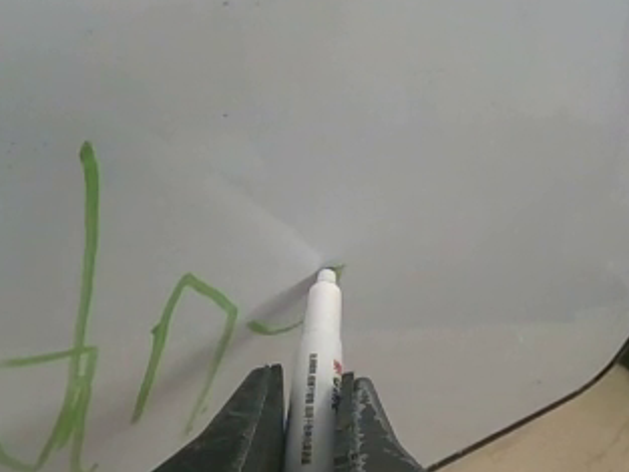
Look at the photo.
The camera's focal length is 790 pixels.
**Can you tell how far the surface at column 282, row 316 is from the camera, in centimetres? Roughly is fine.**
20

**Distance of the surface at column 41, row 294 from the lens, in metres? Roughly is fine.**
0.15

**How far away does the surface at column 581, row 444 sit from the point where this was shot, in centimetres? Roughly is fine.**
46

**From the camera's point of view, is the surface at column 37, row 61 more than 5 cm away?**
Yes

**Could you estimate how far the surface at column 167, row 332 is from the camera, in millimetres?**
173

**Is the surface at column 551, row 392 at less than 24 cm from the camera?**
No

